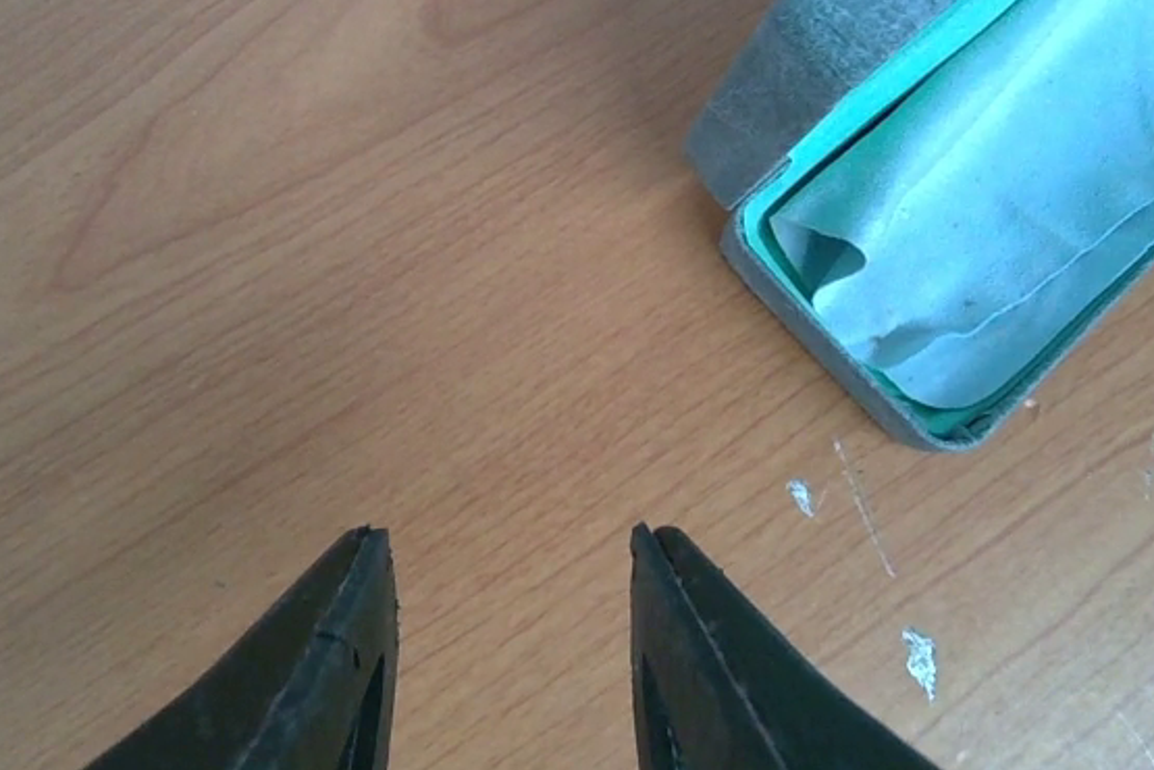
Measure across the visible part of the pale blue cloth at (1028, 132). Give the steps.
Actual span: about 5.8 cm
Edges: (958, 54), (1141, 258)
Apparent span = sqrt((1141 - 958)^2 + (258 - 54)^2) = 274 px
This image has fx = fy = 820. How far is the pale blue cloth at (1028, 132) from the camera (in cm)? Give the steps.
Depth = focal length * actual span / apparent span = 820 * 5.8 / 274 = 17.4 cm
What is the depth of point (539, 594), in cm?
16.6
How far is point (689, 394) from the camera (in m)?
0.176
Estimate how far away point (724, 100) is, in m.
0.135
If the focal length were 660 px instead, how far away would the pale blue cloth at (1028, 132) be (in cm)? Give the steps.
Depth = focal length * actual span / apparent span = 660 * 5.8 / 274 = 14.0 cm
